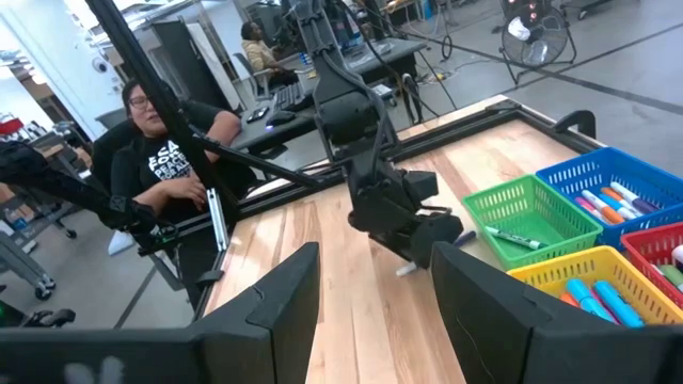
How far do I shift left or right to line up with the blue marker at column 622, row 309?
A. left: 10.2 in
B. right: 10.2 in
B
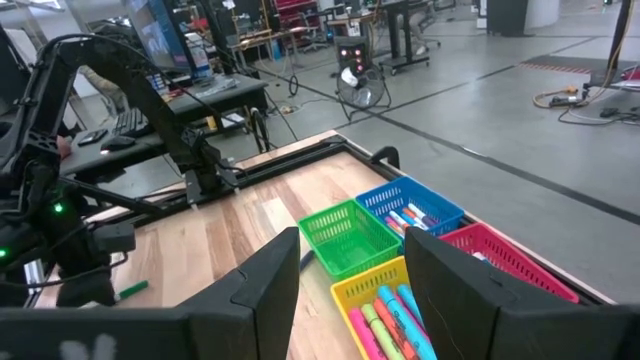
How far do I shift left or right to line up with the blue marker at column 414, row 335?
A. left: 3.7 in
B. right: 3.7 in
B
